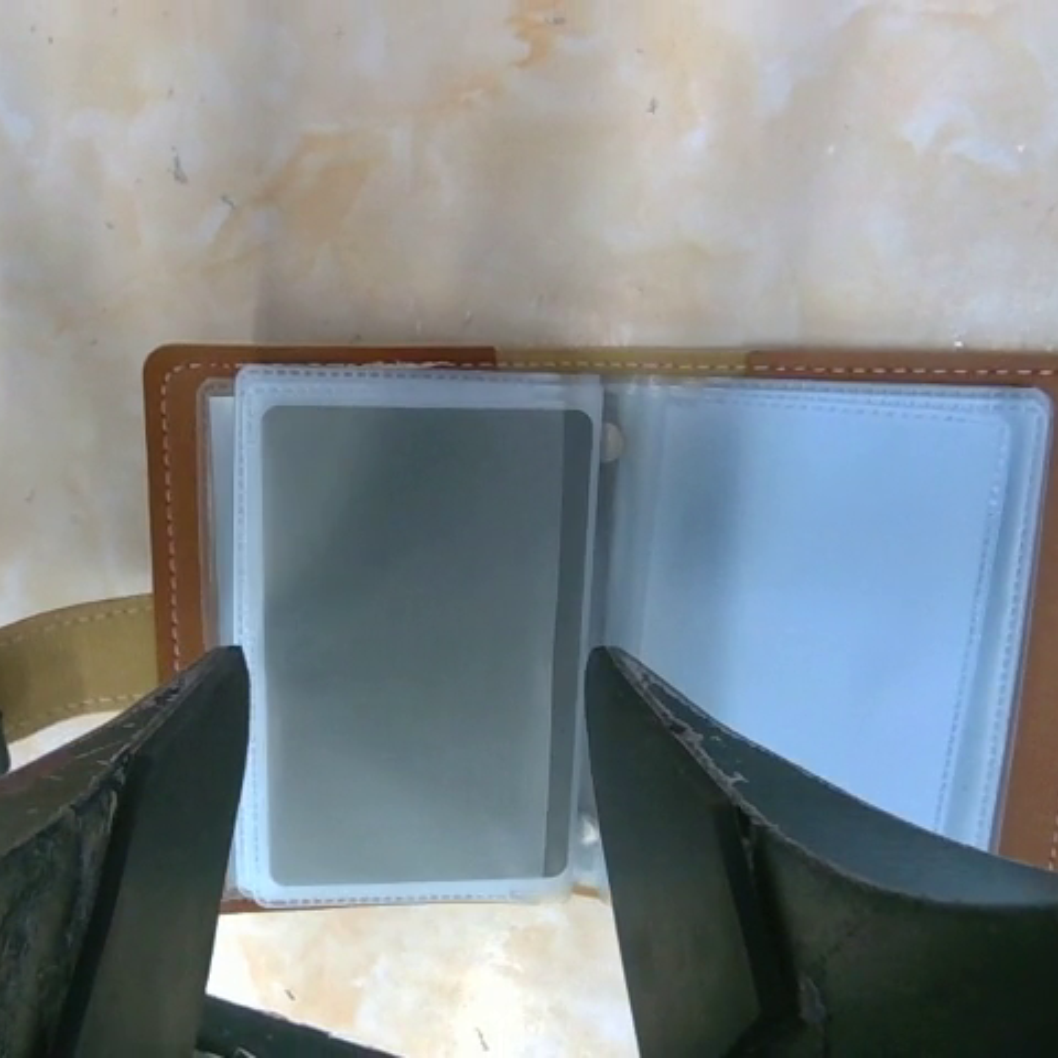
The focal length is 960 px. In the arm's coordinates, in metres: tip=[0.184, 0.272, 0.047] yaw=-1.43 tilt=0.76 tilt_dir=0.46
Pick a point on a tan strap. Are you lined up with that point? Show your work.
Tan strap: at (60, 666)
Spot straight below the gripper: (439, 645)
Gap right in the image: about -0.061 m
Gap up in the image: about -0.003 m
Image right, in the arm's axes = (cos(yaw), sin(yaw)) = (cos(-1.43), sin(-1.43)) = (0.140, -0.990)
Image up, in the arm's axes = (-sin(yaw), cos(yaw)) = (0.990, 0.140)
Move = gap right * image right + gap up * image up = -0.061 * (0.140, -0.990) + (-0.003) * (0.990, 0.140) = (-0.012, 0.060) m
Target = tip + move = (0.184, 0.272) + (-0.012, 0.060) = (0.172, 0.332) m
Distance to move = sqrt((-0.012)^2 + 0.060^2) = 0.061 m
Lined up (within 0.02 m)? 0.061 >= 0.02, so no
